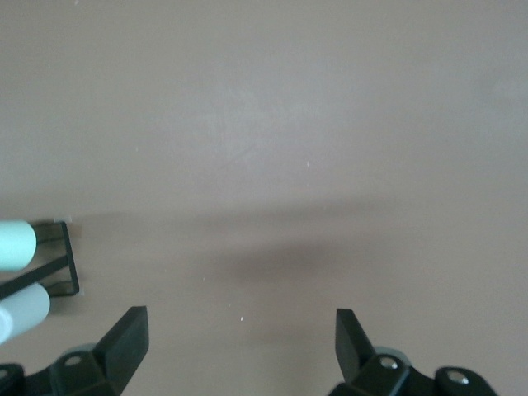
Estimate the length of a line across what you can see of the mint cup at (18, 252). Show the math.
Actual span: about 7.1 cm
Opposite edges: (18, 220), (18, 270)
Span in pixels = 270 - 220 = 50 px
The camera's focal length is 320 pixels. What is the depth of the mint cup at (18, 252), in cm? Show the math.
Distance = focal length * actual span / span in pixels = 320 * 7.1 / 50 = 45.4 cm
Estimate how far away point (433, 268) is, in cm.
55.9
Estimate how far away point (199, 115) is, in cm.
52.3
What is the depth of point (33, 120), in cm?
52.4
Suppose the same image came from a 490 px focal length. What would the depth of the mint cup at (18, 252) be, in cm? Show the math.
Distance = focal length * actual span / span in pixels = 490 * 7.1 / 50 = 69.6 cm
